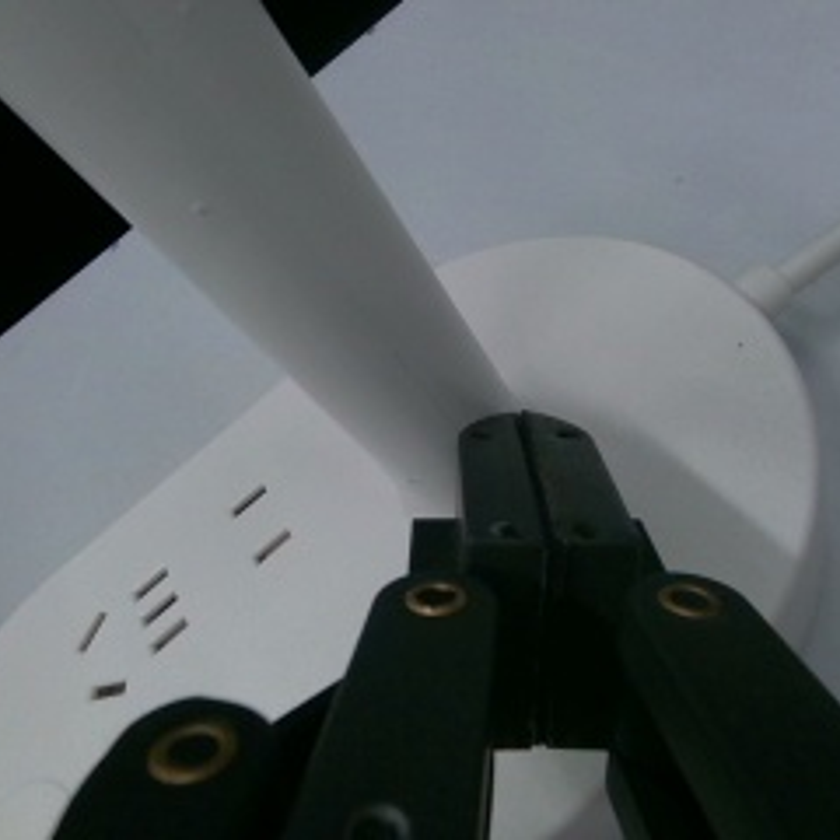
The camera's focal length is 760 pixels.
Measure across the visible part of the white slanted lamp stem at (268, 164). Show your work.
Real size: about 2.0 cm
Opposite edges: (172, 261), (323, 110)
Size in the image = sqrt((323 - 172)^2 + (261 - 110)^2) = 214 px
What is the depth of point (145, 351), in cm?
24.1
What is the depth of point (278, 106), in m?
0.067
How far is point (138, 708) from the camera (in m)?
0.130
